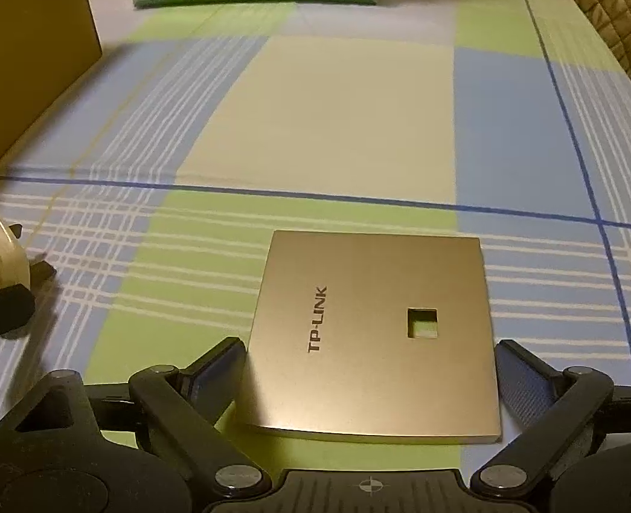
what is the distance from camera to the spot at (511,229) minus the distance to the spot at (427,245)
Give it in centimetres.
about 3.3 centimeters
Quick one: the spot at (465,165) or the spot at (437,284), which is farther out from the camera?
the spot at (465,165)
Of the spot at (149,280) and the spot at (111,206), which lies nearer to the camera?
the spot at (149,280)
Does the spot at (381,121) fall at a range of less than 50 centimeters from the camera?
yes
